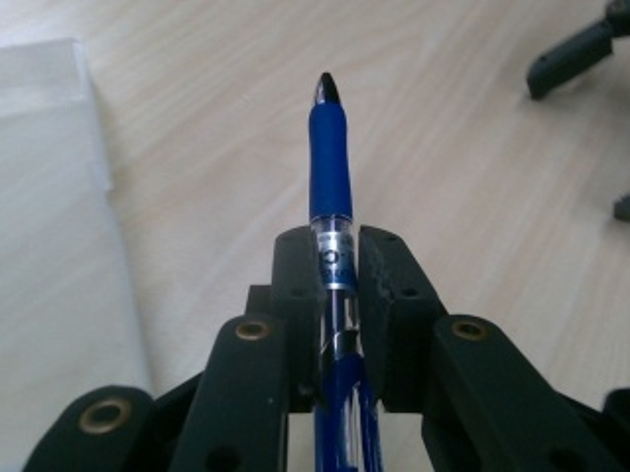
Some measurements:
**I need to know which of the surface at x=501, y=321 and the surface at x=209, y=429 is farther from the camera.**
the surface at x=501, y=321

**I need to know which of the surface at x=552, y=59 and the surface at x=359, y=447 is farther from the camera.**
the surface at x=552, y=59

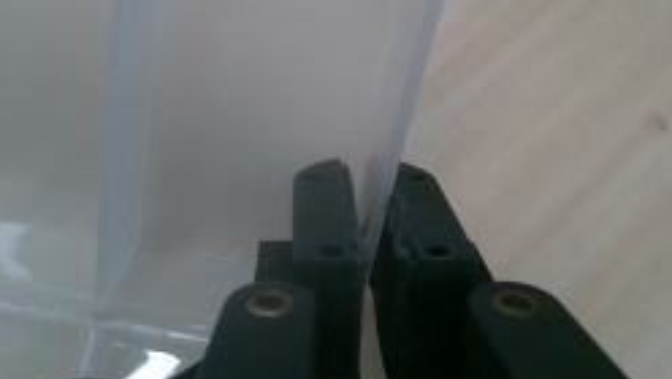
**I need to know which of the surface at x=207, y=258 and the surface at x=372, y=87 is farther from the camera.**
the surface at x=372, y=87

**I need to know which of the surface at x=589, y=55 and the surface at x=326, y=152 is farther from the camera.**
the surface at x=589, y=55

